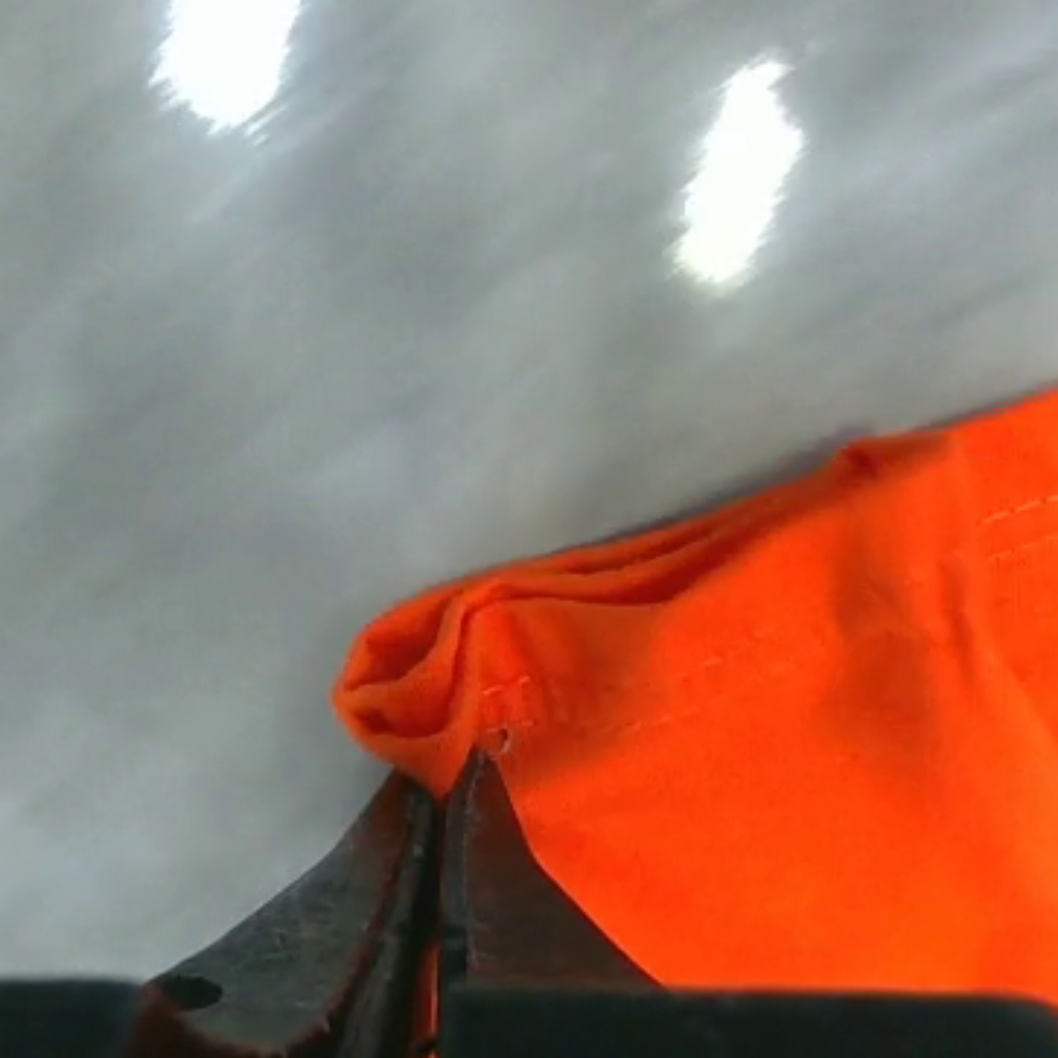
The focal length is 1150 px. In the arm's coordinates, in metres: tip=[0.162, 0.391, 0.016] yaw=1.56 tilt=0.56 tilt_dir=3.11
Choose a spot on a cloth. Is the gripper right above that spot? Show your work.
Cloth: pixel (1009, 703)
Where the gripper would land: (446, 771)
Offset right in the picture ≈ 0.069 m
Offset up in the picture ≈ 0.014 m
Picture right, in the arm's axes = (cos(yaw), sin(yaw)) = (cos(1.56), sin(1.56)) = (0.011, 1.000)
Picture up, in the arm's axes = (-sin(yaw), cos(yaw)) = (-1.000, 0.011)
Move = offset right × picture right + offset up × picture up = 0.069 × (0.011, 1.000) + 0.014 × (-1.000, 0.011) = (-0.013, 0.069) m
New position = tip + move = (0.162, 0.391) + (-0.013, 0.069) = (0.149, 0.460) m
Length of the move = √((-0.013)² + 0.069²) = 0.070 m
Lined up (within 0.02 m)? 0.070 ≥ 0.02, so no
